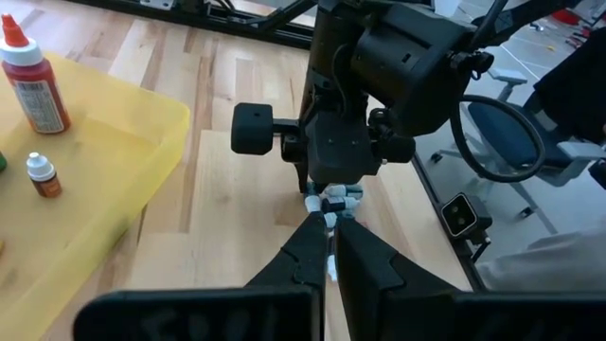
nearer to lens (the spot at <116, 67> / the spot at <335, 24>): spot at <335, 24>
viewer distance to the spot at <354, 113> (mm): 267
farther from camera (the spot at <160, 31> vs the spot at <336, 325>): spot at <160, 31>
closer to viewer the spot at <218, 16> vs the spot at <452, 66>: spot at <452, 66>
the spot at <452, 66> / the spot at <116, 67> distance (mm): 442
